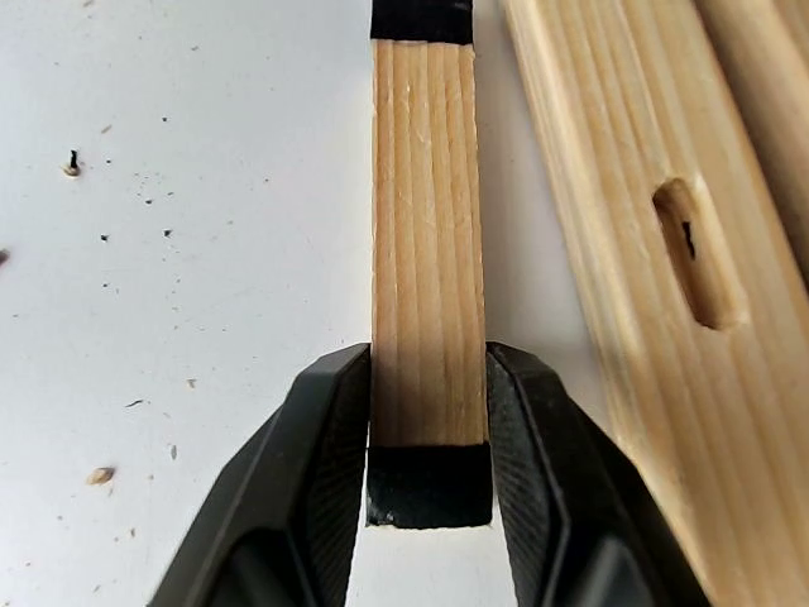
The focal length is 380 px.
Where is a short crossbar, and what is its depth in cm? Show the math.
Pixel: (427, 242)
Opposite edges: (373, 264), (480, 264)
Span in the image = 480 − 373 = 107 px
Real span ≈ 2.7 cm
Depth = focal length × real span / span in the image = 380 × 2.7 / 107 = 9.6 cm
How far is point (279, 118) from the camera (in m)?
0.125
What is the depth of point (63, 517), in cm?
10.4
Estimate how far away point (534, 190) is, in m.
0.122
